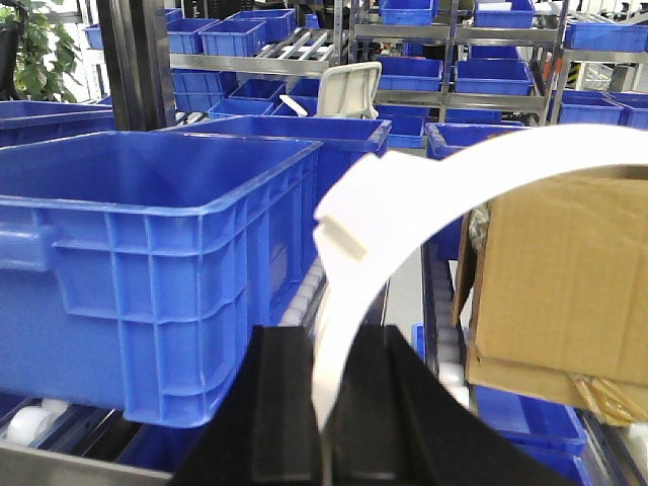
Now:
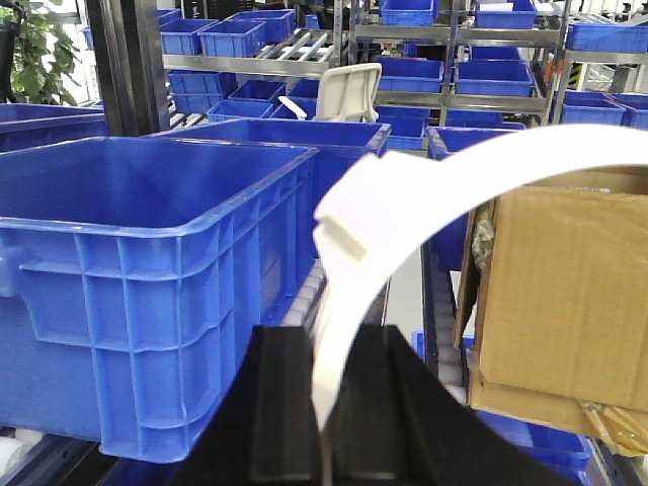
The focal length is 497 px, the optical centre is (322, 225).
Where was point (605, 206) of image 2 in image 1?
[592, 189]
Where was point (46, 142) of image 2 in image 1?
[58, 136]
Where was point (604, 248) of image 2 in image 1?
[591, 229]
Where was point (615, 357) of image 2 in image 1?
[601, 331]
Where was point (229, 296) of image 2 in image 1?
[243, 275]
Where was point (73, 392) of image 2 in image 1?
[99, 362]
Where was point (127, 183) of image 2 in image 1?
[137, 176]
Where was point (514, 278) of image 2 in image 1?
[508, 259]
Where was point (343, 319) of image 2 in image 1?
moved
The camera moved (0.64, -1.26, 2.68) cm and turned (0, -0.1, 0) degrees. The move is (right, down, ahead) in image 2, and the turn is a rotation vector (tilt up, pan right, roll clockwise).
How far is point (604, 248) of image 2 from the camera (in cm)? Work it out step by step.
In image 1: (591, 229)
Lens distortion: small
With the camera's turn undone = (591, 229) rotated by (0, 0.1, 0) degrees = (592, 229)
Shift in y = 229 − 248 = -19 px
Pixels from centre = 229 − 225 = 4 px
Depth = (focal length × move down − pixels from centre × move ahead) ÷ shift = (497 × (-1.26) − 4 × 2.68) ÷ (-19) = (-626.22 − 10.72) ÷ (-19) = -636.94 ÷ (-19) = 33.5 cm
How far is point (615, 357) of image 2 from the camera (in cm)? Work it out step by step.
In image 1: (601, 331)
Lens distortion: small
With the camera's turn undone = (601, 331) rotated by (0, 0.1, 0) degrees = (602, 331)
Shift in y = 331 − 357 = -26 px
Pixels from centre = 331 − 225 = 106 px
Depth = (focal length × move down − pixels from centre × move ahead) ÷ shift = (497 × (-1.26) − 106 × 2.68) ÷ (-26) = (-626.22 − 284.08) ÷ (-26) = -910.3 ÷ (-26) = 35.0 cm
